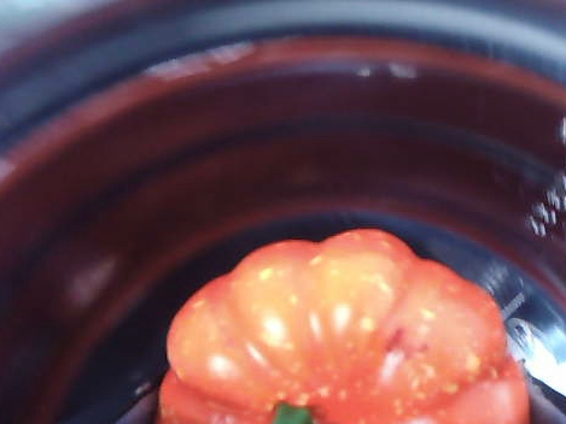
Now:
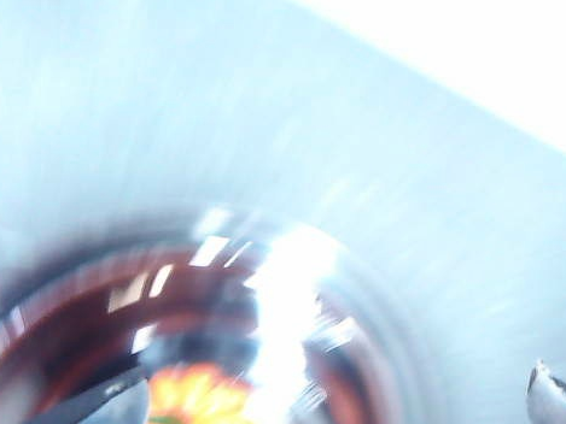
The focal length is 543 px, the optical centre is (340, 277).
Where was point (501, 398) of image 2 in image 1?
out of view
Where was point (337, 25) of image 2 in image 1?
out of view
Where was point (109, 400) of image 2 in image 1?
on the gripper
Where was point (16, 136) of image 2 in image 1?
out of view
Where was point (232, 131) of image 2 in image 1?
out of view
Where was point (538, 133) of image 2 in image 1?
out of view
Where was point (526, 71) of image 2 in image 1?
out of view
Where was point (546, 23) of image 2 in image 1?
out of view
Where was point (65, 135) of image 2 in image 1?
out of view
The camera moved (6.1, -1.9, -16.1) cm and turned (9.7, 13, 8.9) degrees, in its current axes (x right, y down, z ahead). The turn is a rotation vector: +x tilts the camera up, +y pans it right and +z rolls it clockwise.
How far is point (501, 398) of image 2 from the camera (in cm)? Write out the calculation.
In image 1: out of view, so can't triangulate
Estimated depth ≈ 42.2 cm
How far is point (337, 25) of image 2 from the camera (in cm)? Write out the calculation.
In image 1: out of view, so can't triangulate
Estimated depth ≈ 60.0 cm
